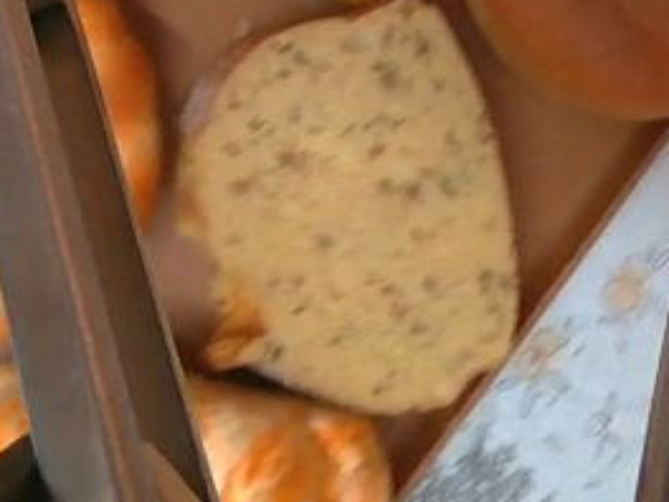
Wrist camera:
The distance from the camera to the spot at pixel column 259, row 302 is 261 millimetres.
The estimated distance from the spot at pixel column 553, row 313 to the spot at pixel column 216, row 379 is 107 millimetres.
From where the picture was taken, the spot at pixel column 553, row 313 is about 310 millimetres away.
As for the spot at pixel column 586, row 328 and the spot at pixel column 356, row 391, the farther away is the spot at pixel column 586, row 328.
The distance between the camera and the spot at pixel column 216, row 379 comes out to 276 millimetres.
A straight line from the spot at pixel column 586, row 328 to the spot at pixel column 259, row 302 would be 112 millimetres long.
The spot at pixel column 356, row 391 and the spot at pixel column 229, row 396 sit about 34 millimetres from each other.
